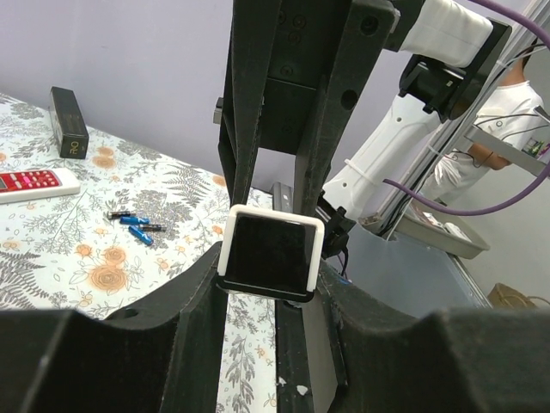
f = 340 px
How far is point (x=169, y=274) from me, looking through this camera? Roughly is fine.

Depth: 48 centimetres.

Which has the larger depth value, point (x=529, y=205) or point (x=182, y=297)?

That would be point (x=529, y=205).

Where along the depth axis is point (x=310, y=231), counting from the camera? Roughly is fine.

Close to 10 centimetres.

Tell me how far into the scene point (x=227, y=178) sits, measured from the camera. Roughly is fine.

20 centimetres or so.

